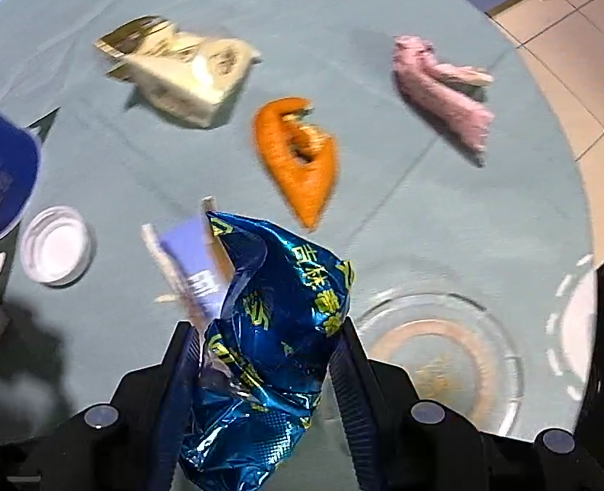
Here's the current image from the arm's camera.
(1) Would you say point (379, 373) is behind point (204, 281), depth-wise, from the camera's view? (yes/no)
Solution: no
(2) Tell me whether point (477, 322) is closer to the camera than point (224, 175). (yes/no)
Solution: yes
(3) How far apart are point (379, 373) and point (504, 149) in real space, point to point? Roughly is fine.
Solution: I'd say 164 millimetres.
